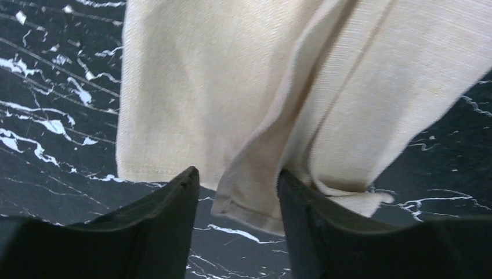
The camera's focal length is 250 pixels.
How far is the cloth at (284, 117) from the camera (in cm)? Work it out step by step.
True size ~ 17.4 cm
Edges: (119, 117), (440, 117)
Size in pixels = 440 - 119 = 321 px
Distance = focal length * true size / size in pixels = 250 * 17.4 / 321 = 13.6 cm
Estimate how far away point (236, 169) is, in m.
0.162
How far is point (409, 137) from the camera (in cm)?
13.7
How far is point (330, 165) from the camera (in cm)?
15.3
